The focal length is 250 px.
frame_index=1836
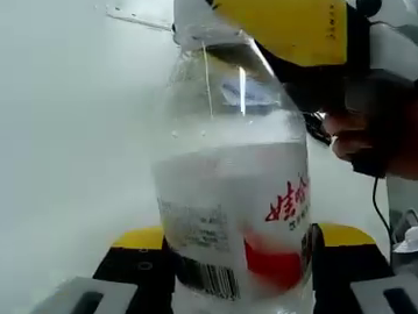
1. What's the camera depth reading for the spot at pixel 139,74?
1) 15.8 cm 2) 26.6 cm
2
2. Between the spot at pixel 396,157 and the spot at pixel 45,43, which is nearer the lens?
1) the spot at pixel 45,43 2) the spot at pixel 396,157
2
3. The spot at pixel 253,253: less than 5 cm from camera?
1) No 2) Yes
1
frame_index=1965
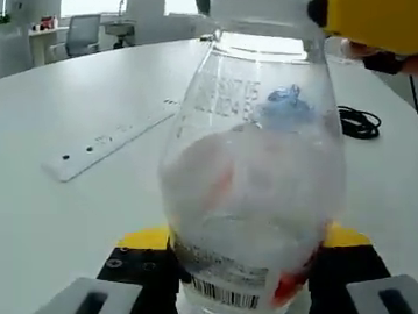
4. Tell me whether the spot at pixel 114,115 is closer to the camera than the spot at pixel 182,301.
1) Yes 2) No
2
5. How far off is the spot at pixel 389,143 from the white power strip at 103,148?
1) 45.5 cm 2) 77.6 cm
1
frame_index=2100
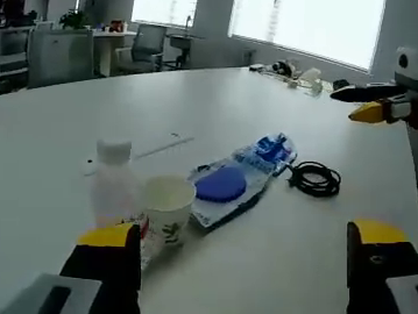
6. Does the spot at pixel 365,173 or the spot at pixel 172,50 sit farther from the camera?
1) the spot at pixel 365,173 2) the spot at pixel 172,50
2
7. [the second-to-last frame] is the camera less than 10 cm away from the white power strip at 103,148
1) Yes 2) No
2
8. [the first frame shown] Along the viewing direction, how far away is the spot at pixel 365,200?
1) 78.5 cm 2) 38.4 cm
2
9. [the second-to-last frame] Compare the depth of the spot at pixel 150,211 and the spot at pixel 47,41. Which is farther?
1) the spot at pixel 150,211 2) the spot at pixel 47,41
2
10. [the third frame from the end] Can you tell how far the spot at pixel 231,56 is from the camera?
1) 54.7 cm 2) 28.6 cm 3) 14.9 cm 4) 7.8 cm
4
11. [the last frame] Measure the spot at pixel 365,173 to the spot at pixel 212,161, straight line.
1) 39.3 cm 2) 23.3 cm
1
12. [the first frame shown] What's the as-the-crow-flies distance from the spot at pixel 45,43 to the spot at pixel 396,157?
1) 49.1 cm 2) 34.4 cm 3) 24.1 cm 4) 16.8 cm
2
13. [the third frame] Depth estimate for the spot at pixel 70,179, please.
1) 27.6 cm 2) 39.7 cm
2
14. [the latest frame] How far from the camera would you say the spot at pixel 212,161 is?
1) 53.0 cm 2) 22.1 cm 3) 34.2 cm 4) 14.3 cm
1
